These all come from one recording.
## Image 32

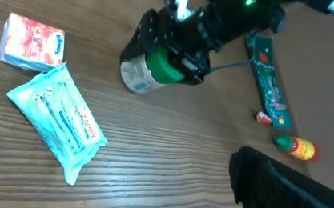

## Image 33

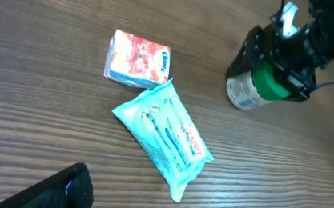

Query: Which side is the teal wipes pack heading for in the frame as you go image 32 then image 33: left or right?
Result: Right.
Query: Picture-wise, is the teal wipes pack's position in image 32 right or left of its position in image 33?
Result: Left.
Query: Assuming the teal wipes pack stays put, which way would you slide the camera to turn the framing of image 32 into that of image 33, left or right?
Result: Left.
